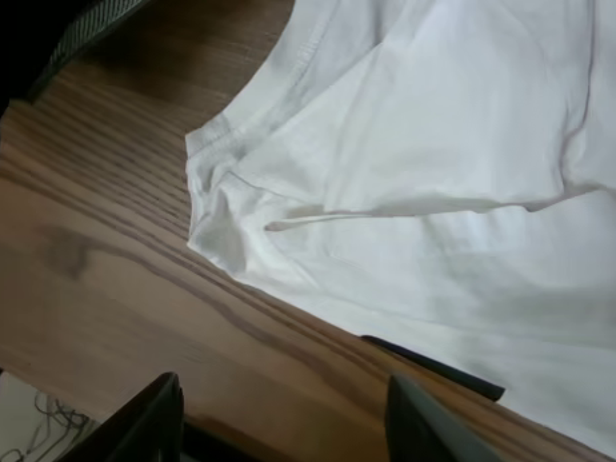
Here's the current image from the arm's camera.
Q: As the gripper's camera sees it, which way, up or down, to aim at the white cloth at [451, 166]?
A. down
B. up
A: B
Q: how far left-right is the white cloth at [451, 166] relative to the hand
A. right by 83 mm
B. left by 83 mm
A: A
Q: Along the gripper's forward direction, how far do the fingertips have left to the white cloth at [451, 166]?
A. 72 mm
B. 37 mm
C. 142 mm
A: C
